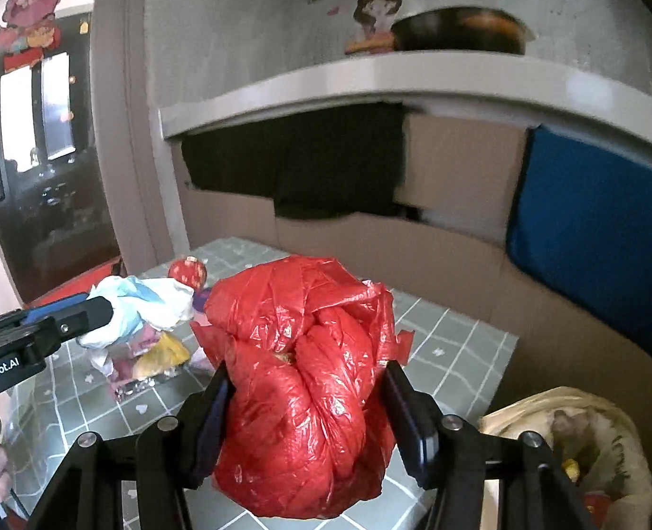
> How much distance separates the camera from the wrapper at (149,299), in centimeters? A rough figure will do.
That's 15 centimetres.
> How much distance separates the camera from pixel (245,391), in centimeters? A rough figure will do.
That's 9 centimetres.
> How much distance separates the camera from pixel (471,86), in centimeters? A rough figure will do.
That's 25 centimetres.
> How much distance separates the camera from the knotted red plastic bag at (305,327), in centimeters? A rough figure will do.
That's 10 centimetres.
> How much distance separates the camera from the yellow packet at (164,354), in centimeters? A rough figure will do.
That's 28 centimetres.
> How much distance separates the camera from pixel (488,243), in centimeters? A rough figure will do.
That's 34 centimetres.
